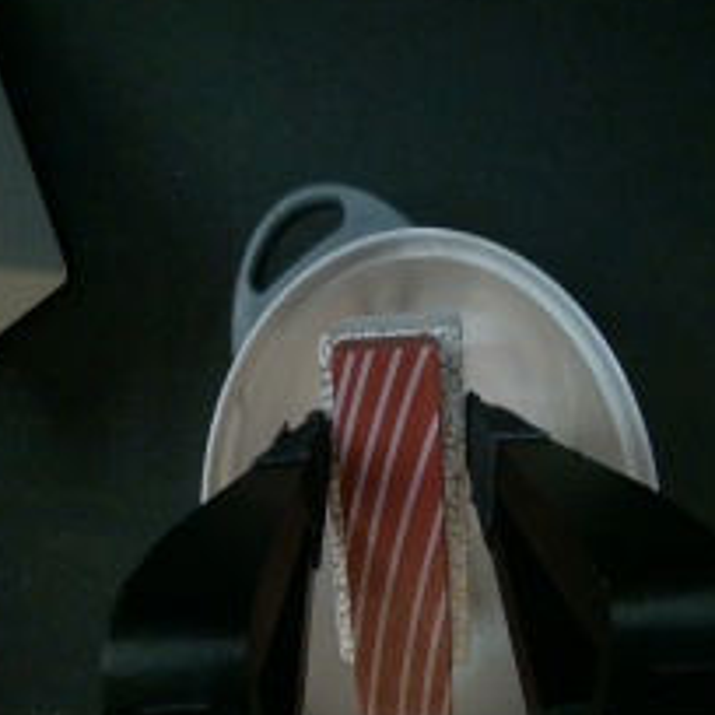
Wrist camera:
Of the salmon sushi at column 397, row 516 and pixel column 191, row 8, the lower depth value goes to the salmon sushi at column 397, row 516.
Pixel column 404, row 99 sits 0.208 meters from the camera.
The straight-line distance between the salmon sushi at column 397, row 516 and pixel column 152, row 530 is 0.136 meters.
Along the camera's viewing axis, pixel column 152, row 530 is 0.227 meters out.
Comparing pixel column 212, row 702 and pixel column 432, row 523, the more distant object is pixel column 432, row 523.
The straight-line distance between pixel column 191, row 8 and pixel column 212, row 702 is 0.211 meters.
